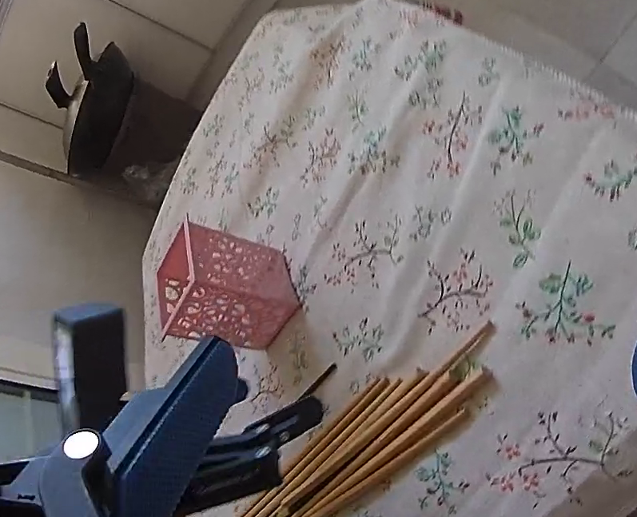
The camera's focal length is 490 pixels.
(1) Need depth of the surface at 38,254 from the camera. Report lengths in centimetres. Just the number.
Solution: 92.9
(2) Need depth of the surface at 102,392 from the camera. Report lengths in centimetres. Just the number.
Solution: 20.6
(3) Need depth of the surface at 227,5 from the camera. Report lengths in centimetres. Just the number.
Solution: 121.0
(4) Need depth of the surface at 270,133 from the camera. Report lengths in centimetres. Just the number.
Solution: 50.1
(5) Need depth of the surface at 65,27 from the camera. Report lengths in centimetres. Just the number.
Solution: 108.3
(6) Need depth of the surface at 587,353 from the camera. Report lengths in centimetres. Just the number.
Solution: 21.8
